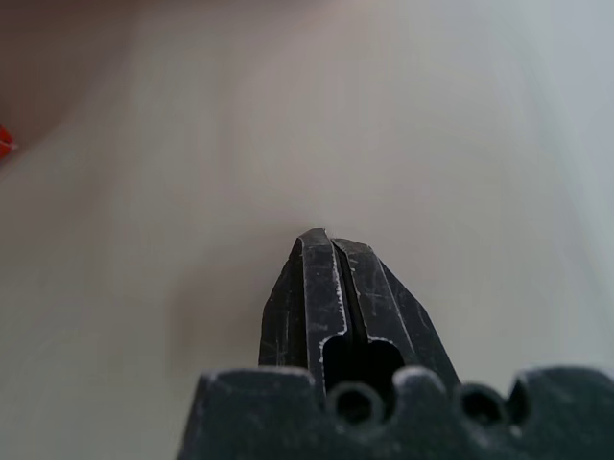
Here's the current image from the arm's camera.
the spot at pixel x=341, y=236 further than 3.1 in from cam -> Yes.
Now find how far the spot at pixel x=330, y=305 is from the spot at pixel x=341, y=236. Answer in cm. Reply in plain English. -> The direct distance between the spot at pixel x=341, y=236 and the spot at pixel x=330, y=305 works out to 4 cm.
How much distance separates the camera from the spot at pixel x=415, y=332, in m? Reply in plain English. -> The camera sees the spot at pixel x=415, y=332 at a depth of 0.06 m.
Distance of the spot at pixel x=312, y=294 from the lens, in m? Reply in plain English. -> From the lens, the spot at pixel x=312, y=294 is about 0.07 m away.
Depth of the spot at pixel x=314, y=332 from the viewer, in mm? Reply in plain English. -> The z-distance from the camera to the spot at pixel x=314, y=332 is 61 mm.
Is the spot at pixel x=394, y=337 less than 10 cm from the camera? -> Yes.
